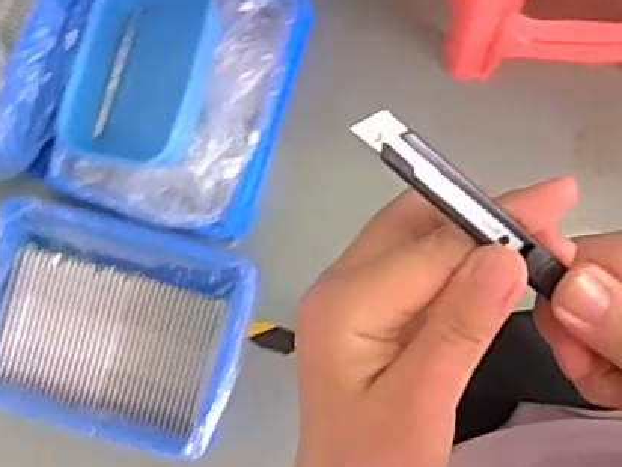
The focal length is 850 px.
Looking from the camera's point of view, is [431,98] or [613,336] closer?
[613,336]

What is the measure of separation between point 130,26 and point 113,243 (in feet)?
1.059

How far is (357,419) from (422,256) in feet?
0.165

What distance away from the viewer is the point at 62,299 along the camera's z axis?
1.307 m

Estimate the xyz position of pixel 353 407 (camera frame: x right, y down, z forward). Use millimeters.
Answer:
(12, 50, 242)

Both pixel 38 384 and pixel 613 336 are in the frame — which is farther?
pixel 38 384

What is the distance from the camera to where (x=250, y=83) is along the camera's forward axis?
1.244 meters

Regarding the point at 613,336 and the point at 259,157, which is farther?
the point at 259,157

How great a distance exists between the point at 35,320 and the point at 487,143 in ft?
2.433

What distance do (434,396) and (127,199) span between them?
1.085 m

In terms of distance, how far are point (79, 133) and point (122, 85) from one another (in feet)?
0.313

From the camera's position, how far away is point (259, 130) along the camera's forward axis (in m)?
1.243

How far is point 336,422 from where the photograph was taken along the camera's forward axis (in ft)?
0.806

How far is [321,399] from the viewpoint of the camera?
0.809 ft

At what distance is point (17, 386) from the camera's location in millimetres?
1310

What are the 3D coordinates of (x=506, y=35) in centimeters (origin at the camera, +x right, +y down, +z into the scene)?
(26.8, -27.1, 114.7)

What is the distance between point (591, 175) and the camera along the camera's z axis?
1255mm

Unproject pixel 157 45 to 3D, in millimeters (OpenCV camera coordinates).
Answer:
(-224, -274, 1251)

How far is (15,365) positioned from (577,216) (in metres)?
0.883

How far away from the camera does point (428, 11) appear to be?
1.287 m

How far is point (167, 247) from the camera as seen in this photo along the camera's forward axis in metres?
1.287
